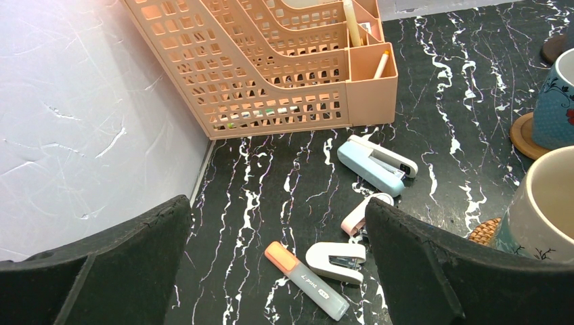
### Where, left or right, would the stapler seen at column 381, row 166 be in a top-bottom flipped copy of the picture?
right

### For the stapler to be deleted by the crop, which half of the frame should be trimmed off, left or right?
right

